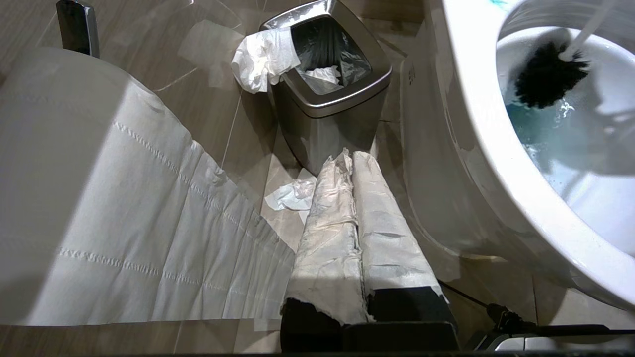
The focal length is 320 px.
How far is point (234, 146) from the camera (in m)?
0.57
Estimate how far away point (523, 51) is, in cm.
49.8
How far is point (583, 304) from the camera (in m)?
0.65
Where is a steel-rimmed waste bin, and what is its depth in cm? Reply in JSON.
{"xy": [329, 117], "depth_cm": 54.7}
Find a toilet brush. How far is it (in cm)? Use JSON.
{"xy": [554, 71], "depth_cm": 51.8}
